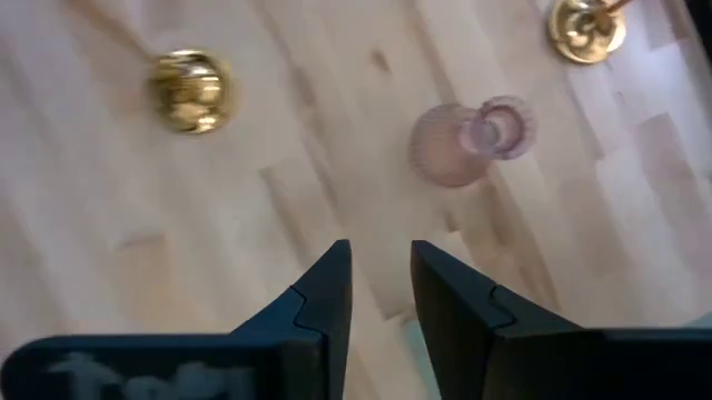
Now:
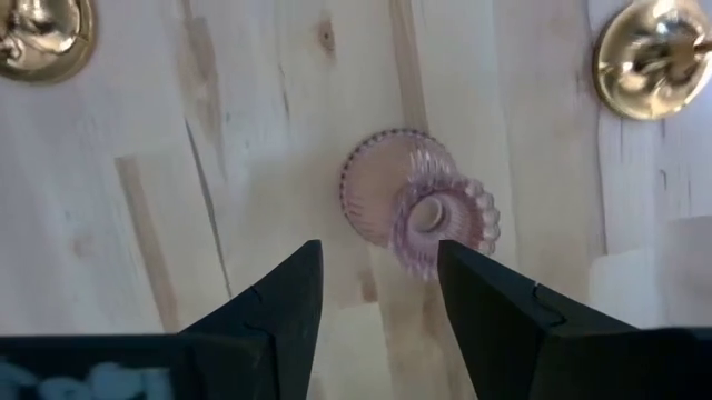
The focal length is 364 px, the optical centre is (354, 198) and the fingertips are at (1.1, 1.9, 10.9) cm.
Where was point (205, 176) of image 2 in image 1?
[321, 166]
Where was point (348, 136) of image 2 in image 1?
[408, 119]
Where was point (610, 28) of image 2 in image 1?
[553, 13]
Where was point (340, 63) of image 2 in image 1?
[393, 74]
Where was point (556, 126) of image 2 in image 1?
[540, 81]
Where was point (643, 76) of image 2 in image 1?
[584, 35]
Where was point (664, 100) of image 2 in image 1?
[602, 45]
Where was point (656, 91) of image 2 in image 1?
[596, 41]
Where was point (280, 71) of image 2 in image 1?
[356, 87]
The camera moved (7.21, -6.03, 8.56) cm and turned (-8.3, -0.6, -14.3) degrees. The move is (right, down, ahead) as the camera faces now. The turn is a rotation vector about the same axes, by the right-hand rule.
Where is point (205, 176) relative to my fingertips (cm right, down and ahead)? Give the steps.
In image 1: (321, 166)
Lens distortion: small
Corrected for the turn = (321, 166) rotated by (8.3, 0.6, 14.3) degrees = (340, 105)
Parallax in x = 340 - 205 = 135 px
Pixels from centre = 340 - 354 = -14 px
Depth = (focal length · move right - pixels from centre · move ahead) / parallax = (364 · 7.21 - (-14) · 8.56) / 135 = (2624.44 - (-119.84)) / 135 = 2744.28 / 135 = 20.3 cm
Right of the camera = (x - centre x) · depth / focal length = (205 - 354) · 20.3 / 364 = -8.3 cm
Down from the camera = (y - centre y) · depth / focal length = (176 - 198) · 20.3 / 364 = -1.2 cm
From the fingertips = (right, down, depth) - fingertips = (-8.3, -1.2, 20.3) - (1.1, 1.9, 10.9) = (-9.4, -3.1, 9.4) cm
Would closing now pinch that exact spot? no
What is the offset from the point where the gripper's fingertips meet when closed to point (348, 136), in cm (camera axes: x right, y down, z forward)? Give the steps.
In image 1: (408, 119)
Lens distortion: small
Corrected for the turn = (408, 119) rotated by (8.3, 0.6, 14.3) degrees = (439, 79)
Parallax in x = 439 - 348 = 91 px
Pixels from centre = 439 - 354 = 85 px
Depth = (focal length · move right - pixels from centre · move ahead) / parallax = (364 · 7.21 - 85 · 8.56) / 91 = (2624.44 - 727.6) / 91 = 1896.84 / 91 = 20.8 cm
Right of the camera = (x - centre x) · depth / focal length = (348 - 354) · 20.8 / 364 = -0.3 cm
Down from the camera = (y - centre y) · depth / focal length = (136 - 198) · 20.8 / 364 = -3.5 cm
From the fingertips = (right, down, depth) - fingertips = (-0.3, -3.5, 20.8) - (1.1, 1.9, 10.9) = (-1.4, -5.4, 9.9) cm
Would closing now pinch that exact spot? no
